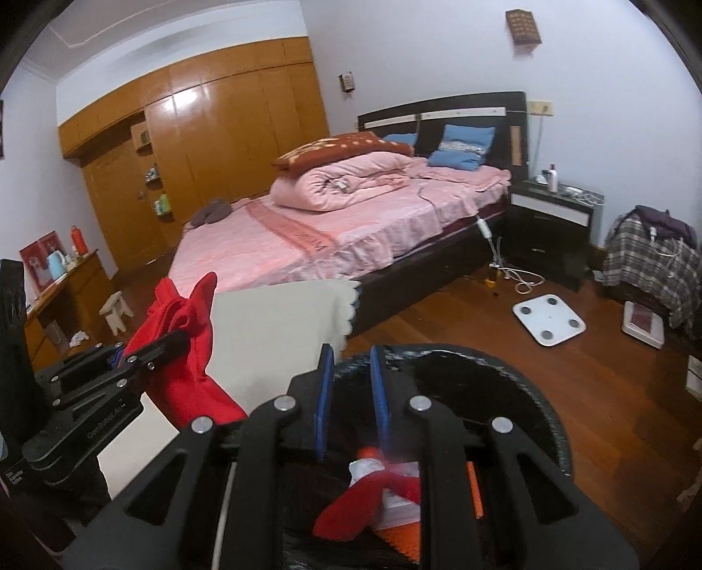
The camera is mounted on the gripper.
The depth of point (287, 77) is 260.1 cm.
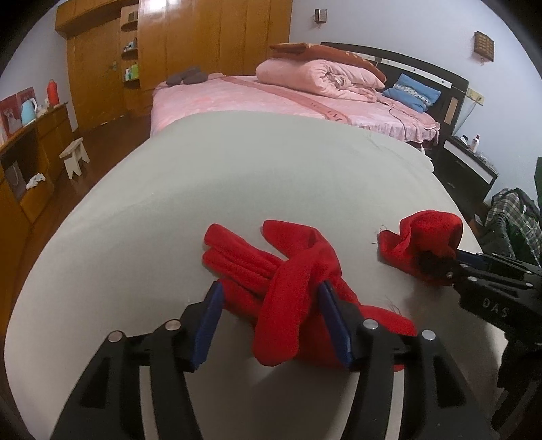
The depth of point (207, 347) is 7.5 cm.
